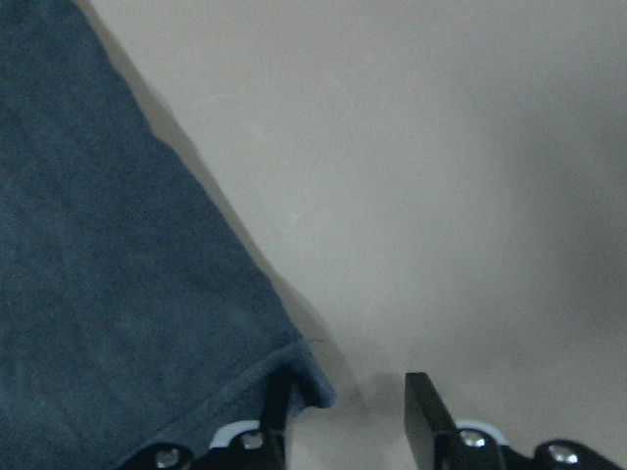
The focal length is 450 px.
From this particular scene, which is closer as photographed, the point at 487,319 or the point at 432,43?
the point at 487,319

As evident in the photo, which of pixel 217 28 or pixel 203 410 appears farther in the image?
pixel 217 28

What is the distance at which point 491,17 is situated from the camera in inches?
6.49

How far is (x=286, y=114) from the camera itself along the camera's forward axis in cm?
15.9

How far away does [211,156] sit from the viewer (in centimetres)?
15.6

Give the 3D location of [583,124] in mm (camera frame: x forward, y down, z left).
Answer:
(155, -37, -92)

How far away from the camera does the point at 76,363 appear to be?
0.14 metres

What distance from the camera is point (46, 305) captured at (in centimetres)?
14.8

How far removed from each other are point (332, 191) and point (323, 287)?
0.106 feet

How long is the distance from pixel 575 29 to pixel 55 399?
217 mm

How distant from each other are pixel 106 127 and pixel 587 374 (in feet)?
0.57

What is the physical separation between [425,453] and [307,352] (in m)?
0.04

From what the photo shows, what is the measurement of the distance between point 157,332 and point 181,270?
0.02m

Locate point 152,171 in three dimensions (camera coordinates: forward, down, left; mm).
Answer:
(153, -21, 55)

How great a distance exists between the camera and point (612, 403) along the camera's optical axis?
13.5 cm

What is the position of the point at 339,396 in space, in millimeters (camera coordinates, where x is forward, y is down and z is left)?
(138, 49, -8)

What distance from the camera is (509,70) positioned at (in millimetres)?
160

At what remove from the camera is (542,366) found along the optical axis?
0.14m

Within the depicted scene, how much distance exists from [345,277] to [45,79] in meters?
0.12

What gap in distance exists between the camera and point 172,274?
5.83 inches
